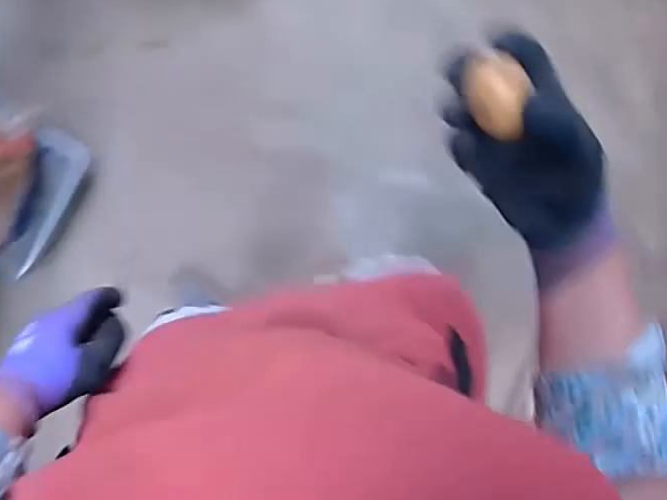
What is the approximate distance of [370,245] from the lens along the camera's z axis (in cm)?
130.2

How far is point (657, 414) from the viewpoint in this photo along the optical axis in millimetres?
345

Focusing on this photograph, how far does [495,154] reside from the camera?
1.228ft

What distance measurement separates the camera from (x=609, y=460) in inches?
13.51

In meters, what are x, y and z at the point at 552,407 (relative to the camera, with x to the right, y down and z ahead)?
(0.145, 0.103, 0.377)

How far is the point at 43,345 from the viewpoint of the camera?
1.410ft

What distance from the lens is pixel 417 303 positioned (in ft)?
1.866

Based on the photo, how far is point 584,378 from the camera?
36.7 cm

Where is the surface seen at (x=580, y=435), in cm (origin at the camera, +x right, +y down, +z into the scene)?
(15.9, 11.7, 35.7)

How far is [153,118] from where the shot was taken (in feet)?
4.158

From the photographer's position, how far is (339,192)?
4.231 feet
